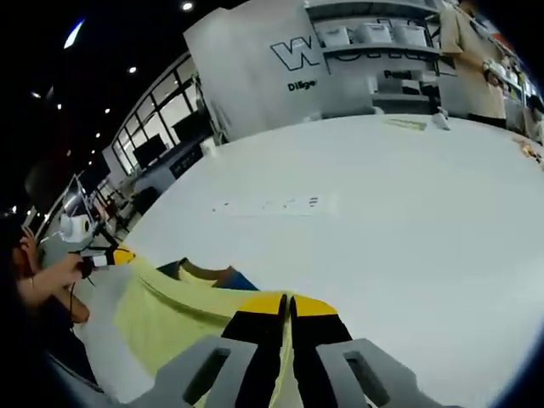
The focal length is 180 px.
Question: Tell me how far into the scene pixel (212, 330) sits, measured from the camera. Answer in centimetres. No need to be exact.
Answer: Approximately 17 centimetres

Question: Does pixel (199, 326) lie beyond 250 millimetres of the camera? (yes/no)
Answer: No

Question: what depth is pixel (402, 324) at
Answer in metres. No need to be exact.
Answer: Approximately 0.13 metres

